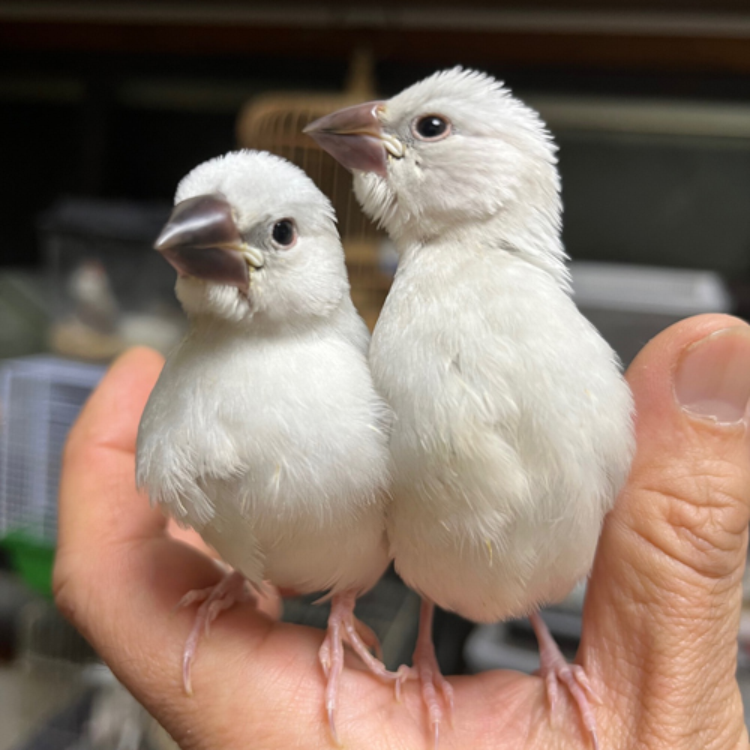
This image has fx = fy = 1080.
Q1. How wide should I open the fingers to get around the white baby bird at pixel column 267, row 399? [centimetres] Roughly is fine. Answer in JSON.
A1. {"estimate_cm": 4}

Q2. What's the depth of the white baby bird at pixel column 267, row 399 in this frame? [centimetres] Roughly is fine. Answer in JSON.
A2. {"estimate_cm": 17}

